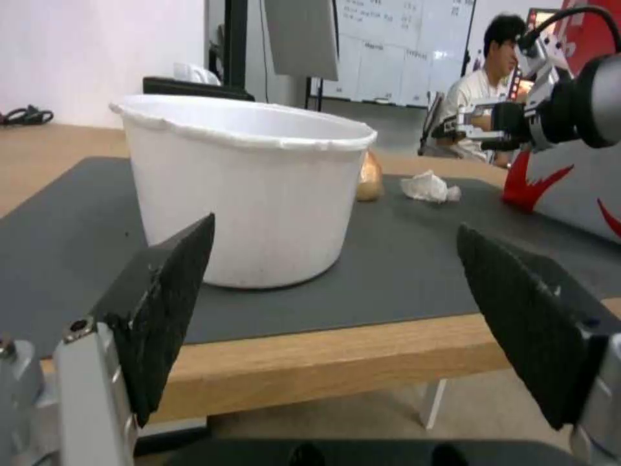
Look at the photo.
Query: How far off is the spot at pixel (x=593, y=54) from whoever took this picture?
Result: 414 millimeters
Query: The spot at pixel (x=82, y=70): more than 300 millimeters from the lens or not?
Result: yes
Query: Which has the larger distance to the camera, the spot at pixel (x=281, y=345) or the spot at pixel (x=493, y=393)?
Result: the spot at pixel (x=493, y=393)
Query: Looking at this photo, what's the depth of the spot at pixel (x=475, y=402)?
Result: 1386 millimeters
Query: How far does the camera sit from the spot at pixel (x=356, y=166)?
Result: 239 millimeters
